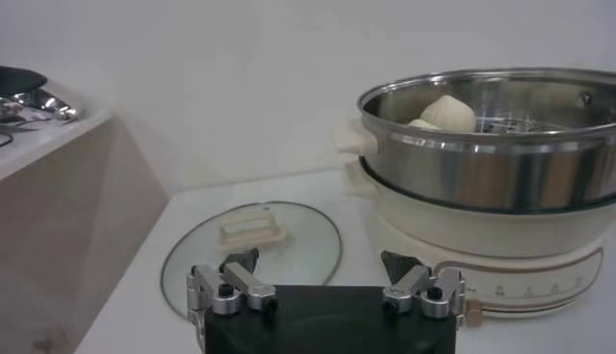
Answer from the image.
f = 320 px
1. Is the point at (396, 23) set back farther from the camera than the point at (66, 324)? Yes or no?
No.
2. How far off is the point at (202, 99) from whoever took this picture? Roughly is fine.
26 inches.
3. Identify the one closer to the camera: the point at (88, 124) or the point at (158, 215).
The point at (88, 124).
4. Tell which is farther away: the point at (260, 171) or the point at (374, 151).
The point at (260, 171).
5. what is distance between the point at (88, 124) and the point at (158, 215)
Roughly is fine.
11 inches.
